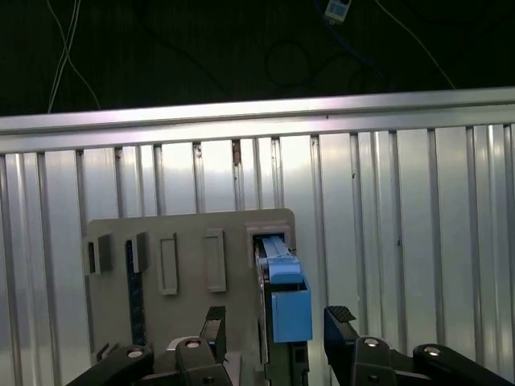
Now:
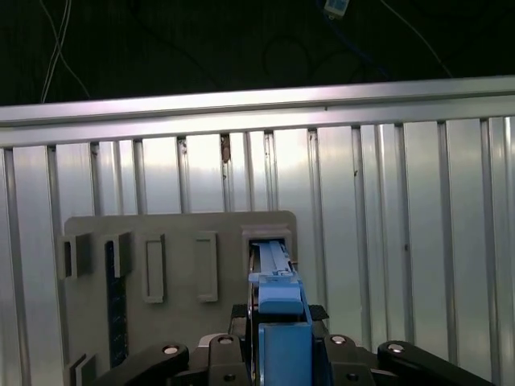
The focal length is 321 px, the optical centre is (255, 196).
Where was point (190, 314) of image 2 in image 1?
[204, 303]
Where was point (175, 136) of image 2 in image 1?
[190, 141]
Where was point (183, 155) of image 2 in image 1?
[197, 159]
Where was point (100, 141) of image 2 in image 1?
[123, 146]
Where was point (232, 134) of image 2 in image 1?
[242, 140]
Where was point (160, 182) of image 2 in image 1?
[178, 183]
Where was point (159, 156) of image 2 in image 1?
[177, 160]
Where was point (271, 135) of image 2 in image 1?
[277, 141]
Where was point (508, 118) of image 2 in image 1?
[491, 126]
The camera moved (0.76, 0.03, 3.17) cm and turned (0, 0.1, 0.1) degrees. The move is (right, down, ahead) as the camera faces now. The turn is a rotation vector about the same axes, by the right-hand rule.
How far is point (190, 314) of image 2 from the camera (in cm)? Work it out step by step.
Same point in image 1: (204, 303)
Lens distortion: small
With the camera's turn undone = (204, 303) rotated by (0, -0.1, -0.1) degrees = (204, 303)
Parallax in x = 204 - 190 = 14 px
Pixels from centre = 204 - 255 = -51 px
Depth = (focal length * move right - pixels from centre * move ahead) / parallax = (321 * 0.76 - (-51) * 3.17) / 14 = (243.96 - (-161.67)) / 14 = 405.63 / 14 = 29.0 cm
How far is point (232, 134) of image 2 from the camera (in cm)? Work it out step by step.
Same point in image 1: (242, 140)
Lens distortion: small
With the camera's turn undone = (242, 140) rotated by (0, -0.1, -0.1) degrees = (241, 140)
Parallax in x = 241 - 232 = 9 px, too small to triangulate
Estimated depth: about 29.1 cm
